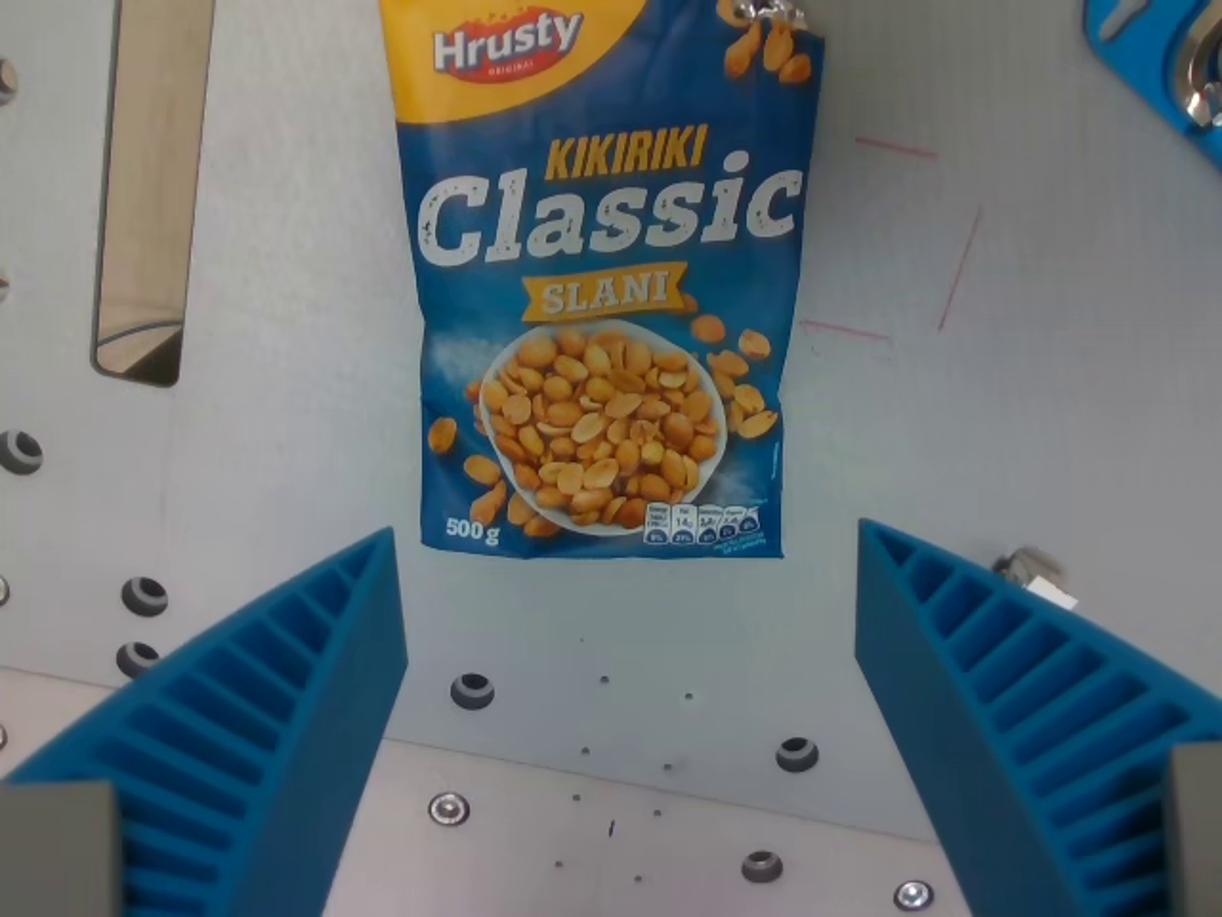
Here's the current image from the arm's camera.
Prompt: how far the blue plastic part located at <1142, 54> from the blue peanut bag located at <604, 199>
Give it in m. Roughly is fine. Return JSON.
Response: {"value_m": 0.18}

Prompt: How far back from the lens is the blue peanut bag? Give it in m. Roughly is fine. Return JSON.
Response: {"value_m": 0.37}

